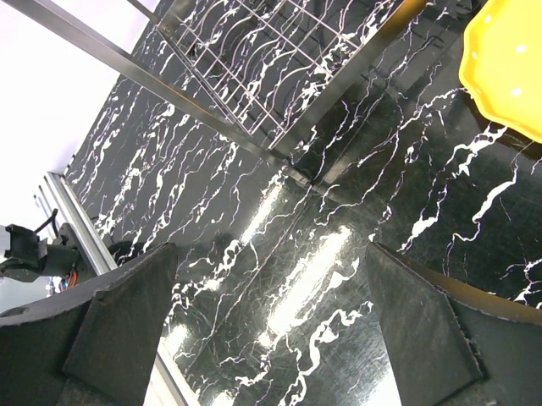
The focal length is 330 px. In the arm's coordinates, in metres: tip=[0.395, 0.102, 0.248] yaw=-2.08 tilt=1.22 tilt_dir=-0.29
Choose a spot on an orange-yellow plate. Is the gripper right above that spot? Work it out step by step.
Orange-yellow plate: at (501, 63)
Where the gripper would land: (390, 279)
Gap right in the picture ≈ 0.131 m
Gap up in the picture ≈ 0.200 m
Picture right, in the arm's axes = (cos(yaw), sin(yaw)) = (cos(-2.08), sin(-2.08)) = (-0.487, -0.873)
Picture up, in the arm's axes = (-sin(yaw), cos(yaw)) = (0.873, -0.487)
Move = gap right × picture right + gap up × picture up = 0.131 × (-0.487, -0.873) + 0.200 × (0.873, -0.487) = (0.111, -0.212) m
New position = tip + move = (0.395, 0.102) + (0.111, -0.212) = (0.506, -0.110) m
Distance to move = √(0.111² + (-0.212)²) = 0.239 m
Lined up (within 0.02 m)? 0.239 ≥ 0.02, so no
